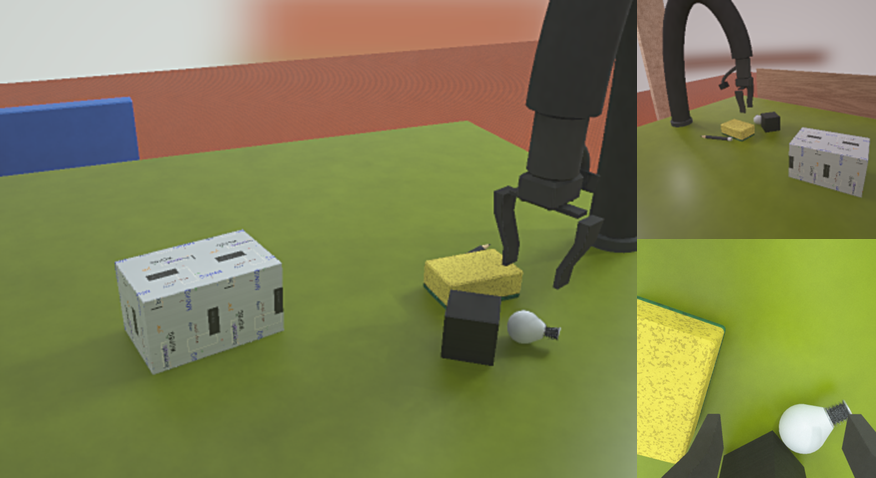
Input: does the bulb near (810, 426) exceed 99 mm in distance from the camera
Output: yes
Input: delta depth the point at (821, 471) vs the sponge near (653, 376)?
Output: ~85 mm
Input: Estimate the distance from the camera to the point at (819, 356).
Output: ~160 mm
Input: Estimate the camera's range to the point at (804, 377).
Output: ~168 mm
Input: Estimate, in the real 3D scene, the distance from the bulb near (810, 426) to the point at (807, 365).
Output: ~46 mm
